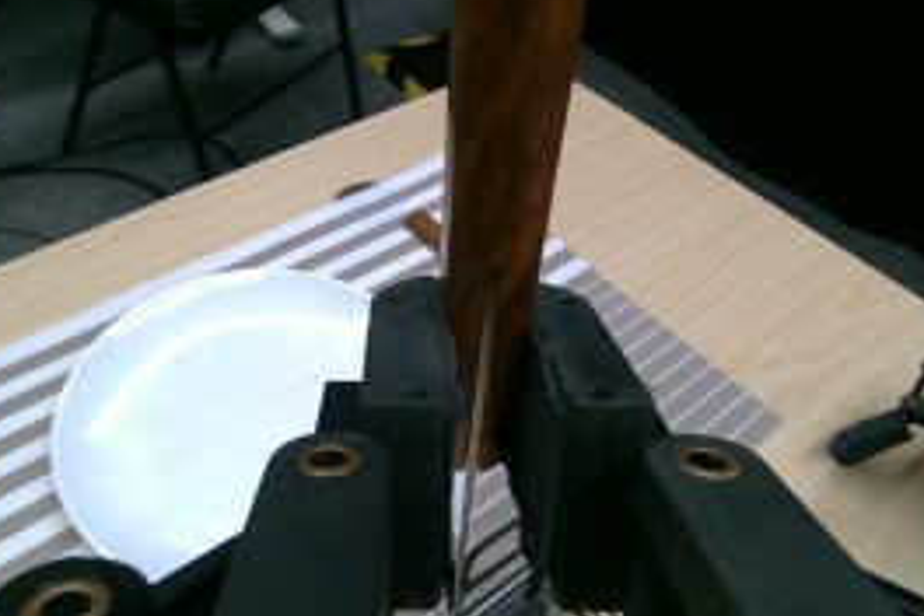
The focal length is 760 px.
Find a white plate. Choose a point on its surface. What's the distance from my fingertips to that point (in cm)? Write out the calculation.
Where the fingertips would meet: at (481, 351), depth ≈ 11.2 cm
White plate: at (197, 379), depth ≈ 41.7 cm
Forward = object depth − fingertip depth = 41.7 − 11.2 = 30.5 cm
Right of the fingertips ≈ -12.7 cm
Down from the fingertips ≈ 3.4 cm
Straight-line distance = √(forward² + right² + down²) = √(30.5² + (-12.7)² + 3.4²) = 33.2 cm
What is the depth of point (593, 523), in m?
0.081
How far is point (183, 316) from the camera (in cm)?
43.8
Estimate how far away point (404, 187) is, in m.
0.549
